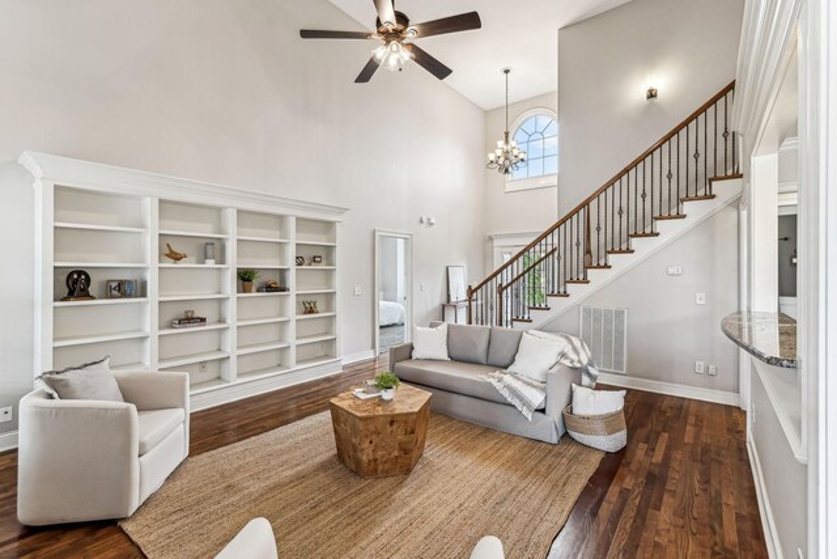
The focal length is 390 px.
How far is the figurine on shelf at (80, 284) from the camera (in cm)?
351.6
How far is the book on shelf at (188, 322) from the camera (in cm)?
419.3
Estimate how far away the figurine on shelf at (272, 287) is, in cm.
497.3
